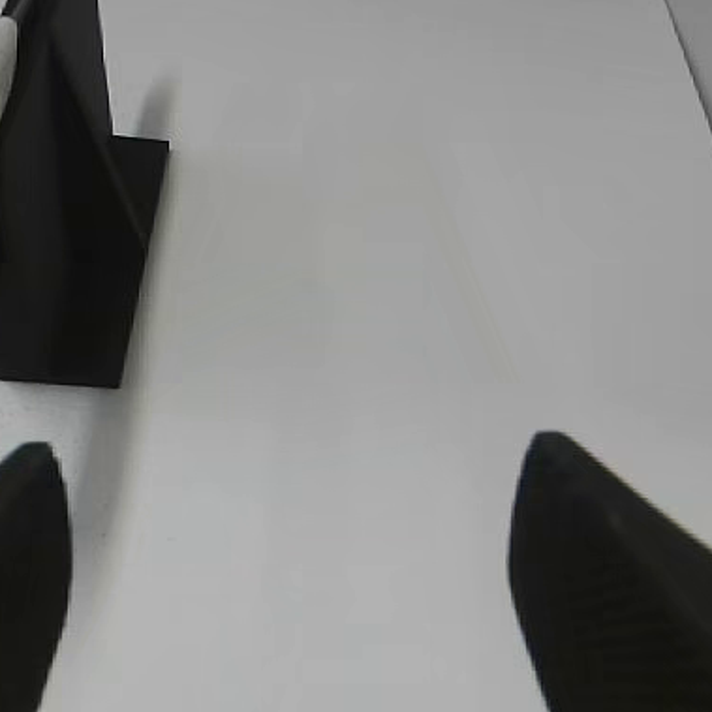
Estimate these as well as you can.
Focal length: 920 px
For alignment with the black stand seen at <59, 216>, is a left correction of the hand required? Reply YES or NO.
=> YES
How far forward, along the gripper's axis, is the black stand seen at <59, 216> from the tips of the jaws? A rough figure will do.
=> approximately 27 cm
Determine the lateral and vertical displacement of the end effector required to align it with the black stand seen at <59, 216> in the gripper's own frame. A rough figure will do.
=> 9 cm to the left / 5 cm down
